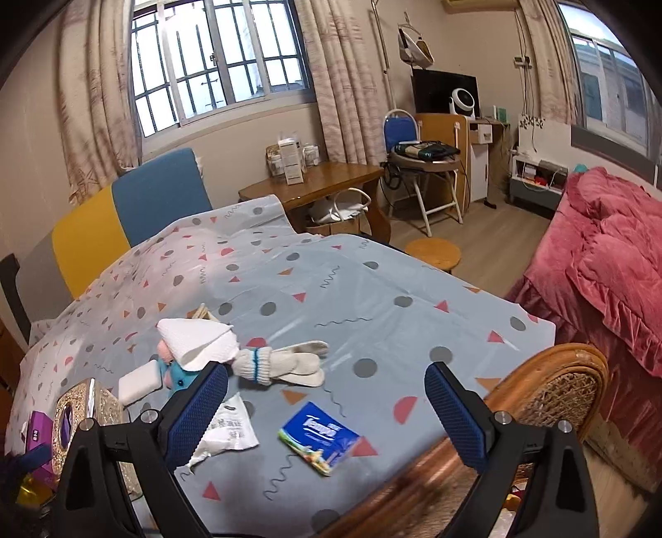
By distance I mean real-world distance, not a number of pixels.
The estimated distance from the spot at (500, 374) to the spot at (353, 312) is 9.4 inches.
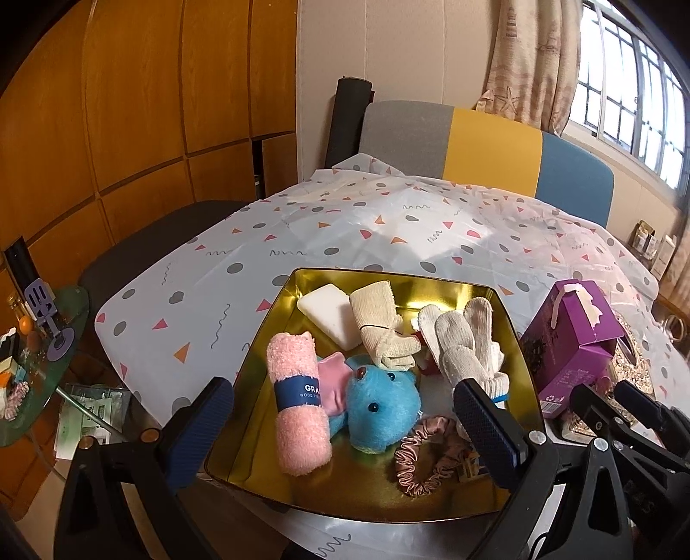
The estimated distance from the spot at (463, 421) to the spot at (416, 155) is 41.7 inches.
